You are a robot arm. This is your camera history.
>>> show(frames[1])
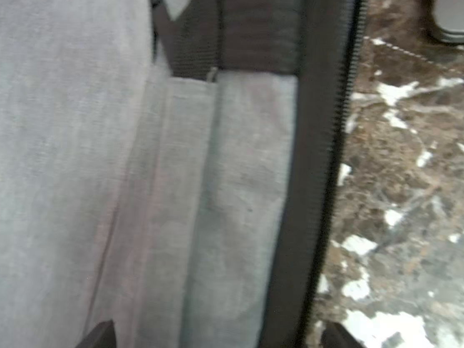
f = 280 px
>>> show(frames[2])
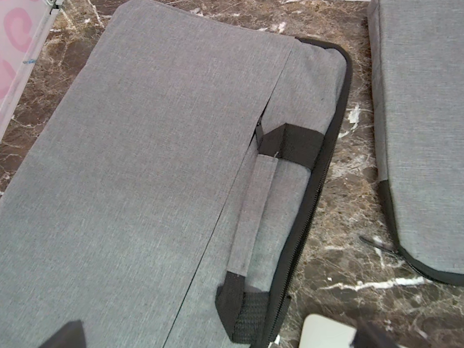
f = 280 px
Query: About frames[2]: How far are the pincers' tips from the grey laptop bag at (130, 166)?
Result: Around 0.215 m to the grey laptop bag at (130, 166).
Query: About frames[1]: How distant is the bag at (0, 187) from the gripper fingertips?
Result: My estimate: 0.133 m.
